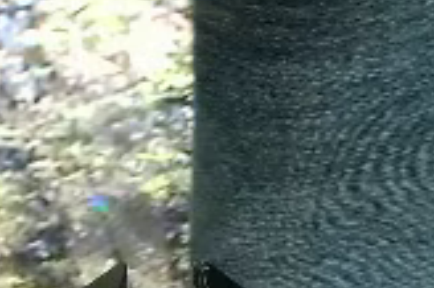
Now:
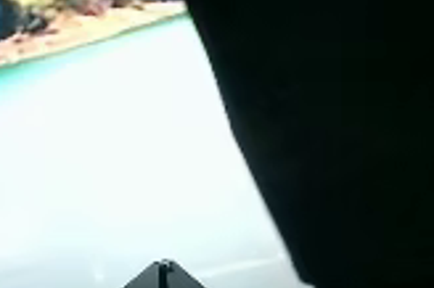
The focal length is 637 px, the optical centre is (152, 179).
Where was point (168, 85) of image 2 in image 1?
out of view
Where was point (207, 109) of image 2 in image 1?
out of view
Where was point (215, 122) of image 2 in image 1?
out of view
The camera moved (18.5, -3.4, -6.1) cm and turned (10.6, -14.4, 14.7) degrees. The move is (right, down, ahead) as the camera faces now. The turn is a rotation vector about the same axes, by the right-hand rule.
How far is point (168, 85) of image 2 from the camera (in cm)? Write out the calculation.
Same point in image 1: out of view, so can't triangulate
Estimated depth ≈ 27.6 cm
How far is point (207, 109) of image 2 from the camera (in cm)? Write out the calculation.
Same point in image 1: out of view, so can't triangulate
Estimated depth ≈ 27.6 cm
